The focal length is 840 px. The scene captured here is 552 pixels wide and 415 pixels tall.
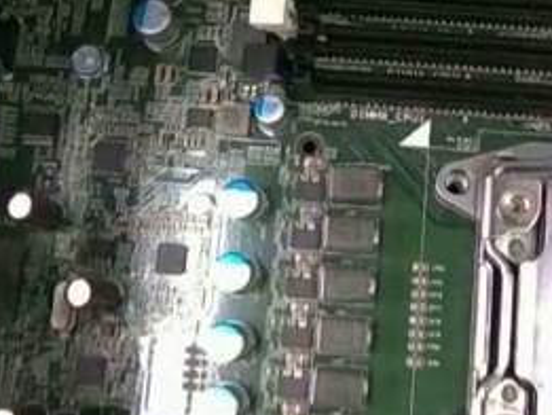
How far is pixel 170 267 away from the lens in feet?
0.595

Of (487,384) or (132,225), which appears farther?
(132,225)

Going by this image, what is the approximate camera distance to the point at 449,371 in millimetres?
170

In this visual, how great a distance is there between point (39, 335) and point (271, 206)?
0.179ft

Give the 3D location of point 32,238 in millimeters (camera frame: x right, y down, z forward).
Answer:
(-50, 6, 187)

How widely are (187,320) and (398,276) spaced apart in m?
0.045

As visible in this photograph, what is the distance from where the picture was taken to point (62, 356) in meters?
0.183

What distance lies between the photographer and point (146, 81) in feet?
0.620

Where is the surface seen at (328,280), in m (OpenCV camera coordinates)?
(0.011, 0.015, 0.171)

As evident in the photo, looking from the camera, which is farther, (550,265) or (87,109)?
(87,109)

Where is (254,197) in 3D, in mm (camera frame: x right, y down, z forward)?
(-4, -2, 173)

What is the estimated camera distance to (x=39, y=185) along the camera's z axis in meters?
0.189

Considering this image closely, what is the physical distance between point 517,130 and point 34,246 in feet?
0.344

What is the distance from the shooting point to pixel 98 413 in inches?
7.07

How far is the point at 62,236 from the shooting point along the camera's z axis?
0.186 meters

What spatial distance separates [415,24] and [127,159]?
69 mm

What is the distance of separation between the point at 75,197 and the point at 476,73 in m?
0.090

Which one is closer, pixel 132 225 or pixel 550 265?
pixel 550 265

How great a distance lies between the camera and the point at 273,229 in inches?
7.08

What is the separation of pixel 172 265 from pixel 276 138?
0.112 feet

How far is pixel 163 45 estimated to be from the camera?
7.43 inches
